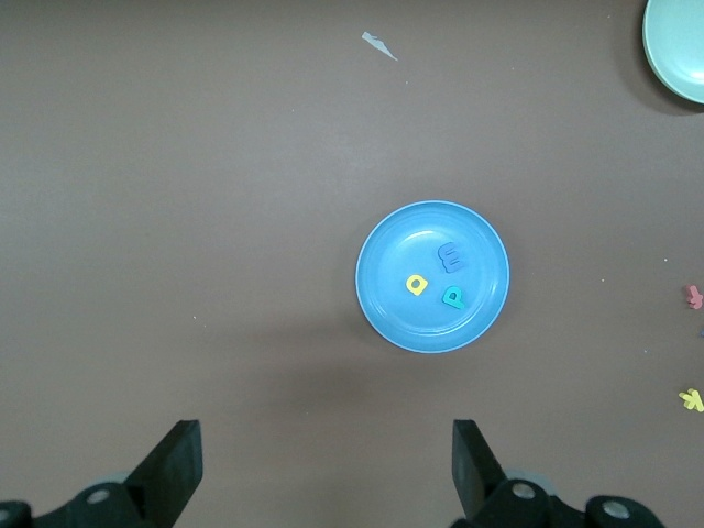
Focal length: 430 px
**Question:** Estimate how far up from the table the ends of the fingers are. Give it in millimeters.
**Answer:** Approximately 410 mm

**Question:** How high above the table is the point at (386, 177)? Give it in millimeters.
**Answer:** Approximately 0 mm

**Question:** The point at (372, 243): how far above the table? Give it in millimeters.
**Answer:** Approximately 20 mm

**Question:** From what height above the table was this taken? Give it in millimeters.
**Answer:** Approximately 567 mm

